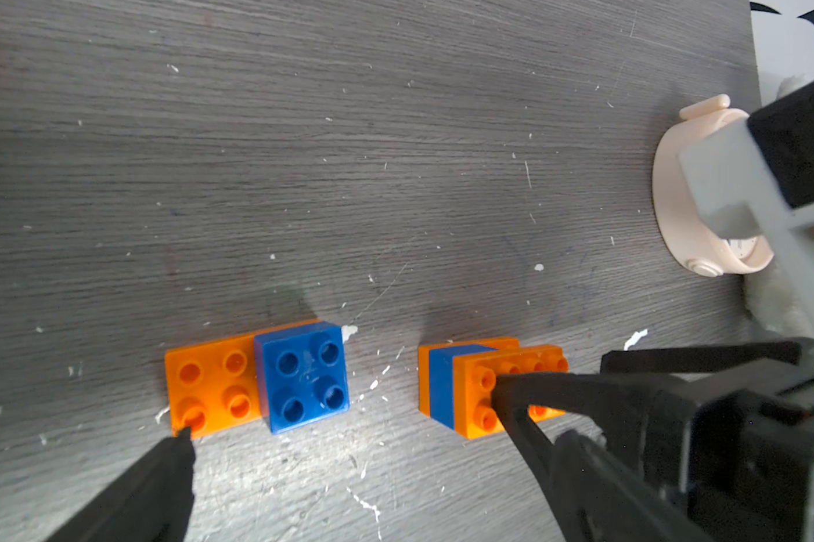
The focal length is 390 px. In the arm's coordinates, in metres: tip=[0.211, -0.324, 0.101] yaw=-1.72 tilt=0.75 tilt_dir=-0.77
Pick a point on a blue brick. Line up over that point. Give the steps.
Blue brick: pixel (301, 356)
Spot straight below the gripper: (295, 406)
Error right in the picture ≈ 0.002 m
Error up in the picture ≈ 0.016 m
Picture right, in the arm's axes = (cos(yaw), sin(yaw)) = (cos(-1.72), sin(-1.72)) = (-0.149, -0.989)
Picture up, in the arm's axes = (-sin(yaw), cos(yaw)) = (0.989, -0.149)
Move = error right · picture right + error up · picture up = 0.002 · (-0.149, -0.989) + 0.016 · (0.989, -0.149) = (0.016, -0.004) m
New position = tip + move = (0.211, -0.324) + (0.016, -0.004) = (0.227, -0.328) m
Length of the move = √(0.016² + (-0.004)²) = 0.016 m
Lined up already (within 0.02 m)? 0.016 < 0.02, so yes
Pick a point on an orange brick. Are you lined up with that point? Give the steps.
Orange brick: pixel (479, 370)
Spot straight below the gripper: (295, 406)
Error right in the picture ≈ 0.077 m
Error up in the picture ≈ 0.007 m
Picture right, in the arm's axes = (cos(yaw), sin(yaw)) = (cos(-1.72), sin(-1.72)) = (-0.149, -0.989)
Picture up, in the arm's axes = (-sin(yaw), cos(yaw)) = (0.989, -0.149)
Move = error right · picture right + error up · picture up = 0.077 · (-0.149, -0.989) + 0.007 · (0.989, -0.149) = (-0.005, -0.077) m
New position = tip + move = (0.211, -0.324) + (-0.005, -0.077) = (0.206, -0.401) m
Length of the move = √((-0.005)² + (-0.077)²) = 0.077 m
Lined up (within 0.02 m)? 0.077 ≥ 0.02, so no
